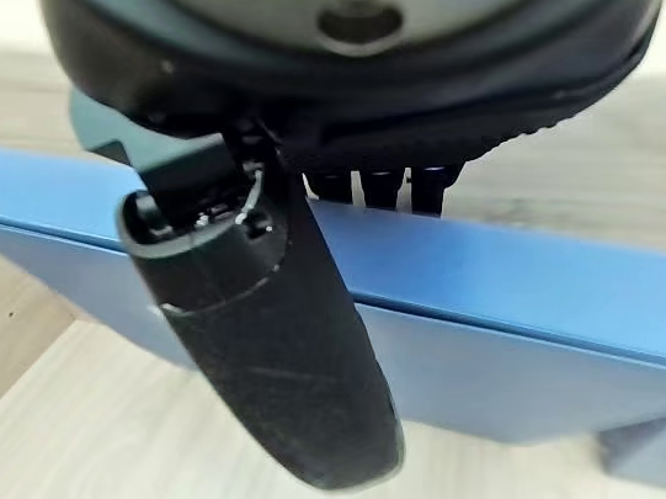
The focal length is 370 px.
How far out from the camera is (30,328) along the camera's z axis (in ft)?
1.176

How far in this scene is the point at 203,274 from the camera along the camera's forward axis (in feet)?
0.185

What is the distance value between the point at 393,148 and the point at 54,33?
0.160 feet

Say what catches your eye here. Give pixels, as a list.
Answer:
- blue folder (539, 316)
- pale wooden shelf (97, 452)

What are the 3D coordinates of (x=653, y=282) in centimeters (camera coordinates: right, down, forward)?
(8.4, 0.9, 9.5)

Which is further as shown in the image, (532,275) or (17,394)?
(17,394)

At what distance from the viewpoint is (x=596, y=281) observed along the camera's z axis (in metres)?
0.096

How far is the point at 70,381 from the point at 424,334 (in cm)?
37.9

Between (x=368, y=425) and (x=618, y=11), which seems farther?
(x=368, y=425)

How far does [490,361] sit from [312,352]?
0.074m

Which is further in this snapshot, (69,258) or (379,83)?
(69,258)

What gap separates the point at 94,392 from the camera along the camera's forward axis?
34.1 cm

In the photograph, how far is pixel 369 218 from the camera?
4.40 inches

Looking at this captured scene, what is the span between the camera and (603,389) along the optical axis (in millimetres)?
115

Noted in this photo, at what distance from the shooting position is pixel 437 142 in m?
0.062

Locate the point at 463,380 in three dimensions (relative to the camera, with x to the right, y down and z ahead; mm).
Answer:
(51, 51, 140)

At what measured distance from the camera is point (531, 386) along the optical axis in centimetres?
12.7

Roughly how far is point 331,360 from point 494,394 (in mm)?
108
